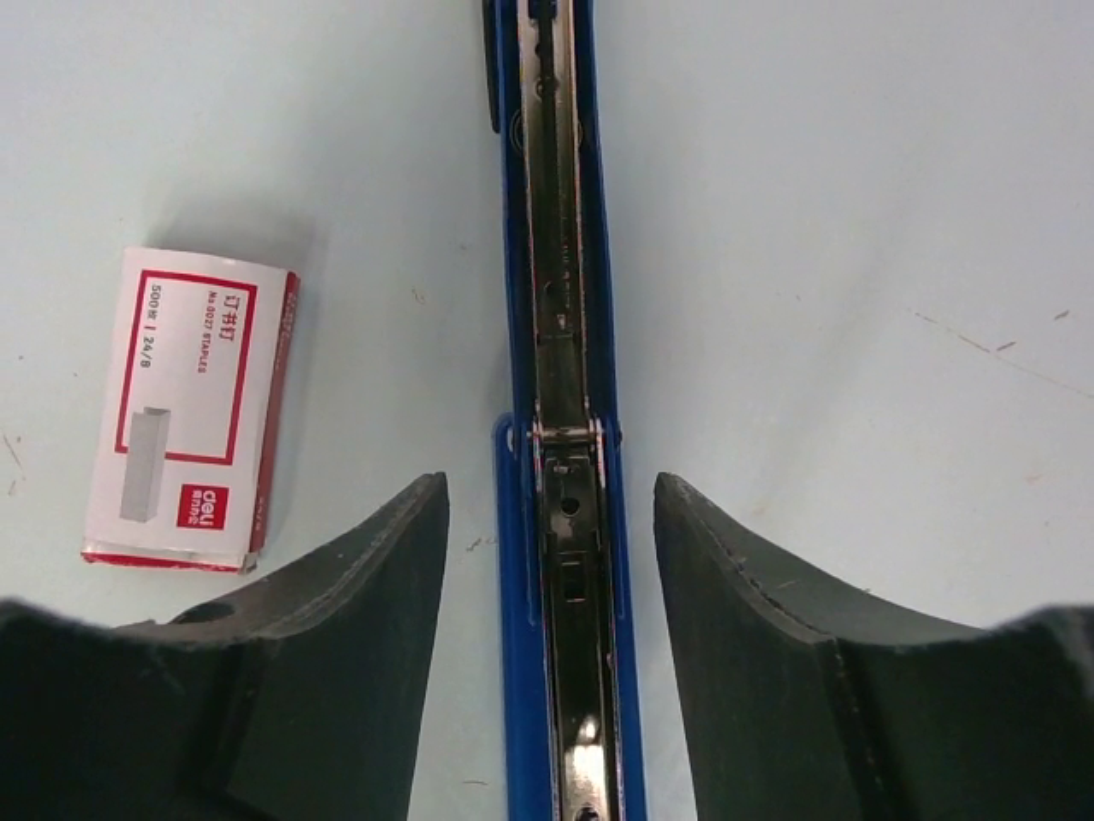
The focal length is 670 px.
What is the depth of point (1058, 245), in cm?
19.1
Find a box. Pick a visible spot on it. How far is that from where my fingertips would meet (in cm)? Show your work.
Where the fingertips would meet: pixel (549, 490), depth: about 14.9 cm
Box: pixel (202, 325), depth: about 15.4 cm
Forward = object depth - fingertip depth = 15.4 - 14.9 = 0.5 cm
Right of the fingertips: about -8.1 cm
Down from the fingertips: about -3.7 cm
Distance = sqrt(forward^2 + right^2 + down^2) = sqrt(0.5^2 + (-8.1)^2 + (-3.7)^2) = 8.9 cm
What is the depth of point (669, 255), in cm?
18.2
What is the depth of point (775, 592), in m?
0.082
